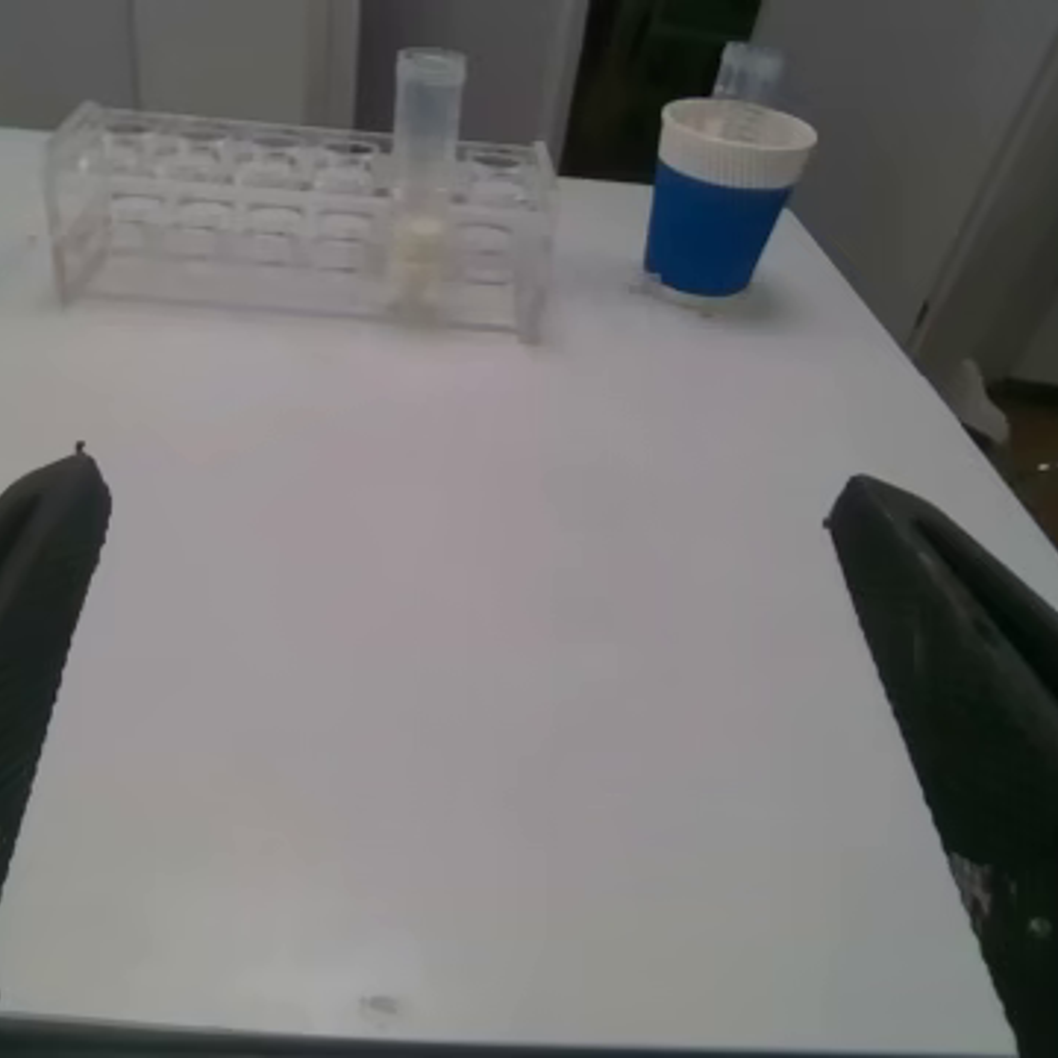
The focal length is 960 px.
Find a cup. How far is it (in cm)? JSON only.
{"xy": [733, 145], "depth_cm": 45.5}
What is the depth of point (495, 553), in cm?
35.0
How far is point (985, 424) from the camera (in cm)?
169.7
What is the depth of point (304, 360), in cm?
44.3
